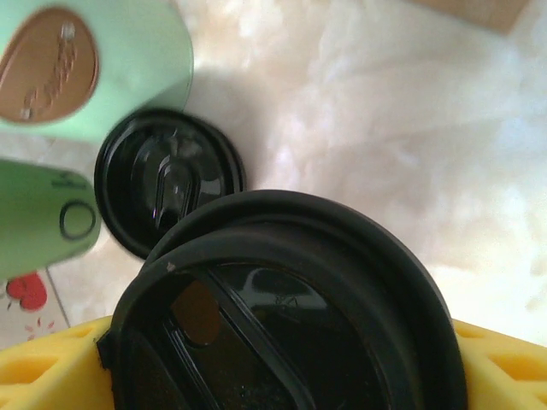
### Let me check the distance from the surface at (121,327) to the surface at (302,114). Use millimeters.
About 150 millimeters apart.

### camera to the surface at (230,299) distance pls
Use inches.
The surface at (230,299) sits about 2.8 inches away.

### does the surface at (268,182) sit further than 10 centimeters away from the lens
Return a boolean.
True

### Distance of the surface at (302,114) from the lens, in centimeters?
I'd say 19.3 centimeters.

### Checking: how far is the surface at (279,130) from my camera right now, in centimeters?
It's roughly 19.8 centimeters from the lens.

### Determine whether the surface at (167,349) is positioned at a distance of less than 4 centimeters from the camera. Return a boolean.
False

